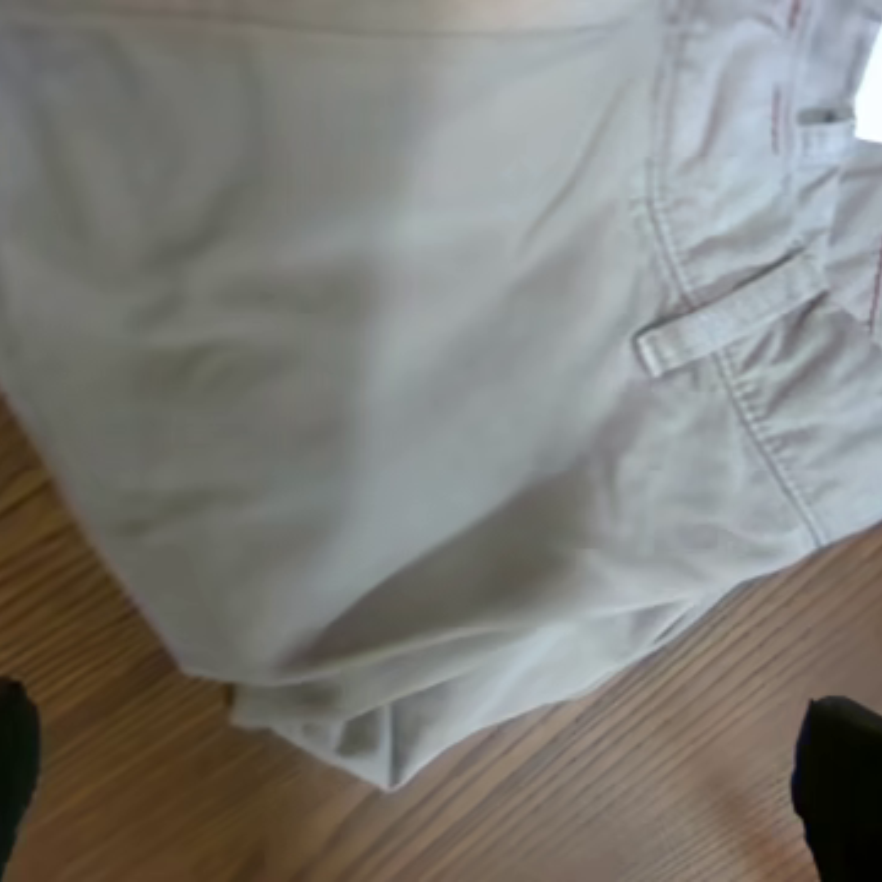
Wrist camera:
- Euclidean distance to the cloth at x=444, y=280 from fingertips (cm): 10.9
